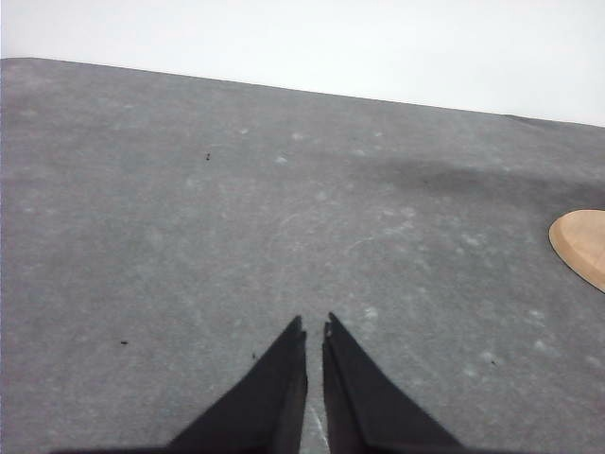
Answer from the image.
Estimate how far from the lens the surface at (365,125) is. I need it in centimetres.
I'd estimate 60.7 centimetres.

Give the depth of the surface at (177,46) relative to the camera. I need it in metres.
Somewhere near 0.653 metres.

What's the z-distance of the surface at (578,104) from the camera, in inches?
I'd estimate 28.8 inches.

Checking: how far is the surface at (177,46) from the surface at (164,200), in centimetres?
~38.2 centimetres

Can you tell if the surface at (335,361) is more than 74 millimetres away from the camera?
Yes.

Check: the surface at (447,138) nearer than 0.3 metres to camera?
No.

